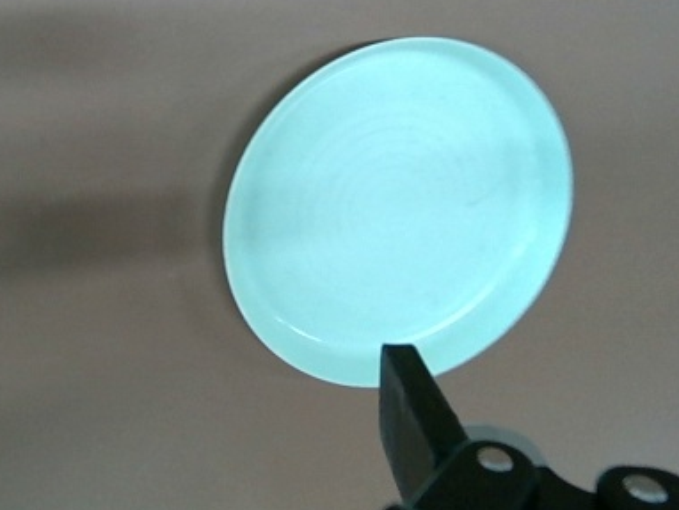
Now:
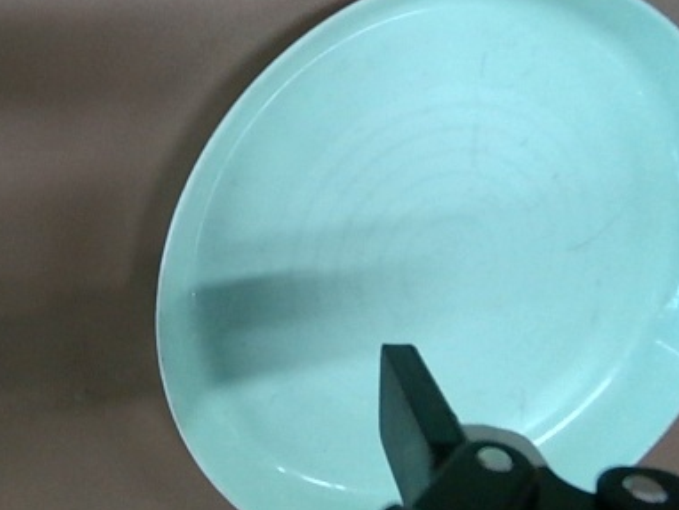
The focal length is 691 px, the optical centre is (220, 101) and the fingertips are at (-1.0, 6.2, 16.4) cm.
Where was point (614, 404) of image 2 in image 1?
[493, 302]
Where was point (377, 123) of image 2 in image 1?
[353, 122]
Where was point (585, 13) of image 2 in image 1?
[477, 66]
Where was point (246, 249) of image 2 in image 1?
[273, 192]
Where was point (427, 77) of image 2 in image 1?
[384, 97]
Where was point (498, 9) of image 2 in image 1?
[427, 61]
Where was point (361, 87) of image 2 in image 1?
[345, 102]
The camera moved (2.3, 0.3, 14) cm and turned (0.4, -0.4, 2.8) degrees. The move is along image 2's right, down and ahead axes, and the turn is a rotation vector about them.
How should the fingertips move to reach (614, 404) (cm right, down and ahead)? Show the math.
In image 1: (493, 302)
Lens distortion: small
Corrected for the turn = (493, 302) rotated by (-0.4, 0.4, -2.8) degrees = (509, 294)
Parallax in y = 294 - 404 = -110 px
Pixels from centre = 294 - 101 = 193 px
Depth = (focal length * move down - pixels from centre * move ahead) / parallax = (691 * 0.3 - 193 * 14) / (-110) = (207.3 - 2702) / (-110) = -2494.7 / (-110) = 22.7 cm
Right of the camera = (x - centre x) * depth / focal length = (614 - 220) * 22.7 / 691 = 12.9 cm
Down from the camera = (y - centre y) * depth / focal length = (404 - 101) * 22.7 / 691 = 10.0 cm
From the fingertips = (right, down, depth) - fingertips = (12.9, 10.0, 22.7) - (-1.0, 6.2, 16.4) = (13.9, 3.8, 6.3) cm
Between the fingers? no
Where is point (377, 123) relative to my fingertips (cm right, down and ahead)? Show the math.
In image 1: (353, 122)
Lens distortion: small
Corrected for the turn = (353, 122) rotated by (-0.4, 0.4, -2.8) degrees = (359, 120)
Parallax in x = 359 - 377 = -18 px
Pixels from centre = 359 - 220 = 139 px
Depth = (focal length * move right - pixels from centre * move ahead) / parallax = (691 * 2.3 - 139 * 14) / (-18) = (1589.3 - 1946) / (-18) = -356.7 / (-18) = 19.8 cm
Right of the camera = (x - centre x) * depth / focal length = (377 - 220) * 19.8 / 691 = 4.5 cm
Down from the camera = (y - centre y) * depth / focal length = (123 - 101) * 19.8 / 691 = 0.6 cm
From the fingertips = (right, down, depth) - fingertips = (4.5, 0.6, 19.8) - (-1.0, 6.2, 16.4) = (5.5, -5.6, 3.4) cm
Between the fingers? no
